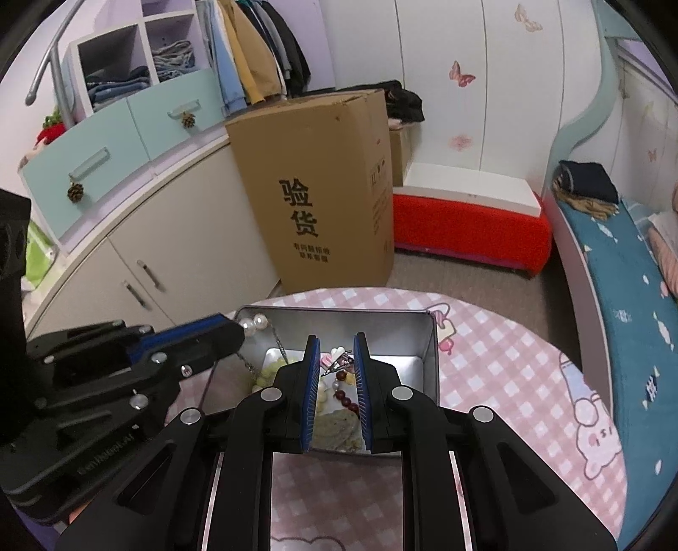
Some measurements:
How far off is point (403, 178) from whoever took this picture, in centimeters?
105.8 cm.
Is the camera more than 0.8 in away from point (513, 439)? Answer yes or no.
Yes.
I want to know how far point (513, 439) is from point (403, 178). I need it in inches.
Looks like 45.3 in.
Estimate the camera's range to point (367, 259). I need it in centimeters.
The camera is 91.2 cm from point (367, 259).
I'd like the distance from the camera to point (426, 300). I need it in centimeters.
I'd say 25.1 cm.
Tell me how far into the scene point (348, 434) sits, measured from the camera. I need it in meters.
0.174 m or so.
